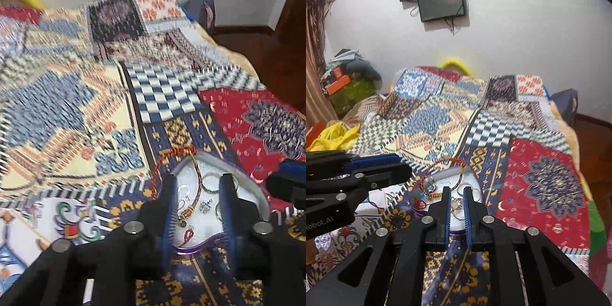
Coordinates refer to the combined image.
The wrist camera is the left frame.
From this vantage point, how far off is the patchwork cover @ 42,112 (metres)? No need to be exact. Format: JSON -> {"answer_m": 0.28}
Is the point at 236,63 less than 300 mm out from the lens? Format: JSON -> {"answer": false}
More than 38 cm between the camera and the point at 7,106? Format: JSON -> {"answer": false}
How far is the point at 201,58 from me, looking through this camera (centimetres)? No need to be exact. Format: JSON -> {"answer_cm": 48}
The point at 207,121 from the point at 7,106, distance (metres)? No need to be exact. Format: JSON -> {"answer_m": 0.27}
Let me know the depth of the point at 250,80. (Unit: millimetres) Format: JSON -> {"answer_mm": 405}
